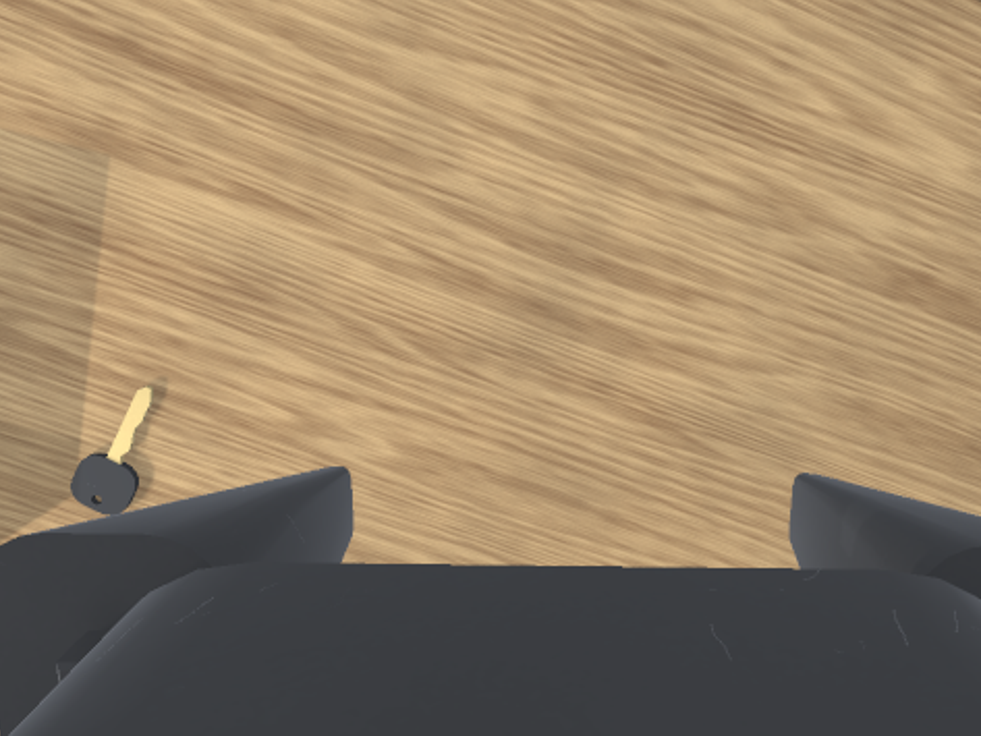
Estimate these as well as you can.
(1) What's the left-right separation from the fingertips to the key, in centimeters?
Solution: 18.0 to the left
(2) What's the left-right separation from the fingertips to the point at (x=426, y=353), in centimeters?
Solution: 5.7 to the left
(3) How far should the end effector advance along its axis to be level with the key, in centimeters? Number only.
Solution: 19.9
